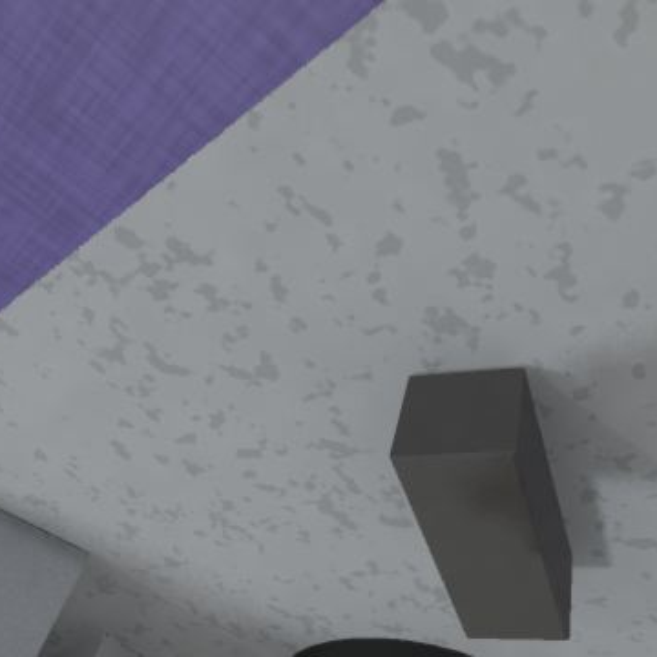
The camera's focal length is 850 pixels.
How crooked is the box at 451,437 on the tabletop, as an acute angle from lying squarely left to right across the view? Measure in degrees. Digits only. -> 71
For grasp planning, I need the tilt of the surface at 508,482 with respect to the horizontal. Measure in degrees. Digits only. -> 1
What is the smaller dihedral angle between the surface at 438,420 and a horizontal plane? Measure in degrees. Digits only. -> 90
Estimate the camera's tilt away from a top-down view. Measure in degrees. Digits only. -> 45
